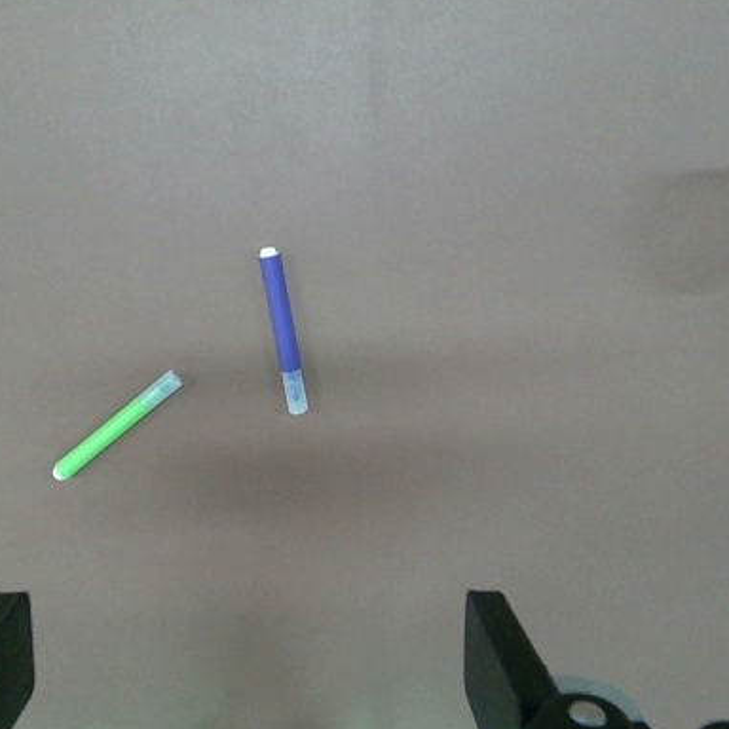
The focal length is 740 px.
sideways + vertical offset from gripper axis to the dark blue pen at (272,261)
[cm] Left 0.9 cm, then up 8.0 cm.
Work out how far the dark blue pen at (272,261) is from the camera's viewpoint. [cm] 56.0 cm.
